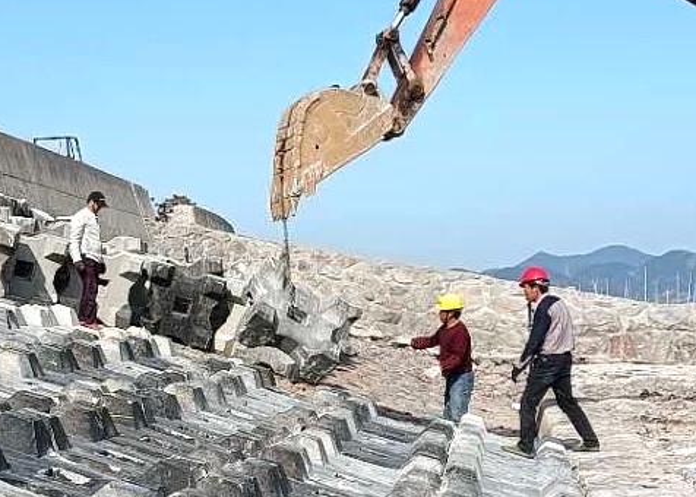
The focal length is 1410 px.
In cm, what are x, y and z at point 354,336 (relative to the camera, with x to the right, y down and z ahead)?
(8, 119, 1927)

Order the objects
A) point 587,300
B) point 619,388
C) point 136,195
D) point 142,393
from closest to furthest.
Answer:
1. point 142,393
2. point 619,388
3. point 587,300
4. point 136,195

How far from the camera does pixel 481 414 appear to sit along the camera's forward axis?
1421cm

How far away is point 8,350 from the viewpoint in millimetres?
6484

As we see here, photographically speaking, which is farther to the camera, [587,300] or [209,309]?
[587,300]

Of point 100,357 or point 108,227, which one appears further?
point 108,227

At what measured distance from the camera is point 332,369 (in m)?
15.0

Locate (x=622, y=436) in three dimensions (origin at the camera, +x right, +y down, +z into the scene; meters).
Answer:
(2.17, 1.50, 11.67)

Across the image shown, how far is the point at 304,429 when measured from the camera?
7006 millimetres

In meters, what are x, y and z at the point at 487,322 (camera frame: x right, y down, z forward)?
(1.92, 1.02, 20.07)

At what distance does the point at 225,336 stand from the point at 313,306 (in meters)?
1.95

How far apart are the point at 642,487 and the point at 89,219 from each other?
5093mm

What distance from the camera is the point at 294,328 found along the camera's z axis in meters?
13.6

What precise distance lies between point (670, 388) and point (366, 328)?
5053 millimetres

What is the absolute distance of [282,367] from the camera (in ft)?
42.0

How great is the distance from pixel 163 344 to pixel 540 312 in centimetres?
302

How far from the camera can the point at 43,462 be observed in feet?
15.4

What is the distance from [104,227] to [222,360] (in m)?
11.3

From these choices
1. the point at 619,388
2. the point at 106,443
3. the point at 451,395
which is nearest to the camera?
the point at 106,443

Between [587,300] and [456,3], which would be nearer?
[456,3]

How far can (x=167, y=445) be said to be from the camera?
19.1 ft

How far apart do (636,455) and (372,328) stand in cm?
1029

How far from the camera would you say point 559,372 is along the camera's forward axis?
1030cm
